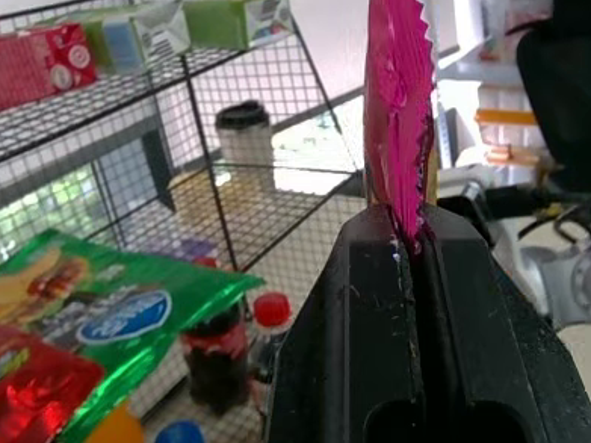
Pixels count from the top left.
Can you tell me whether point (479, 268) or point (121, 371) is closer to the camera?
Answer: point (479, 268)
Judging from the image, how far is point (121, 371) from point (389, 248)? Report lengths in centimeters.
Answer: 26.0
How much distance separates the camera from point (74, 392)? Report lengths in centimeters.
Answer: 27.7
